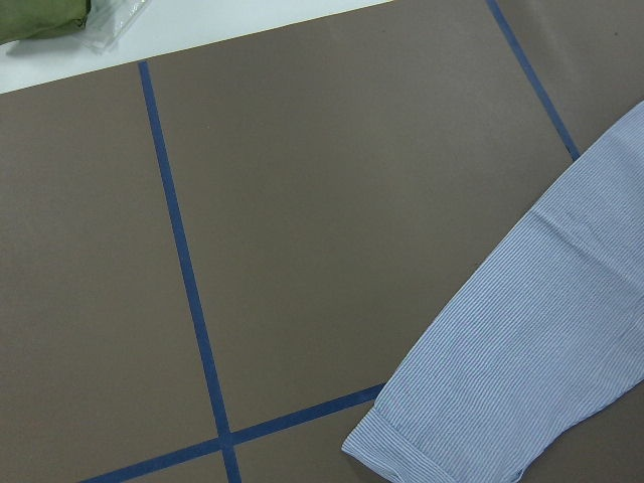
Operator: What's the depth to the point at (582, 405) in cm? Tell me briefly.
Robot: About 39.5cm from the camera.
Operator: Compute the depth of the point at (588, 123) in camera coordinates. (Unit: cm) Tell me briefly.
Robot: 48.9cm or so.
Operator: Along the viewing direction, how far away is the point at (640, 440) in cm? Tell me briefly.
Robot: Maybe 38.7cm.
Operator: Of the two, the point at (577, 380) and the point at (107, 27), which is closest to the camera? Answer in a sentence.
Robot: The point at (577, 380) is nearer the lens.
Operator: What's the depth of the point at (593, 429) in this frame in cm? Tell me briefly.
Robot: Close to 39.1cm.
Operator: Not the pixel distance, the real one: how far is the point at (582, 405) from the point at (593, 429) in cm? Tell me briefly.
Robot: Somewhere around 2.1cm.
Operator: Say the depth of the point at (439, 206). (Unit: cm) Tell me briefly.
Robot: About 45.5cm from the camera.
Operator: How long would a straight line from the point at (640, 440) to the point at (588, 123) be in cm? Tell me briefly.
Robot: Looks like 30.8cm.
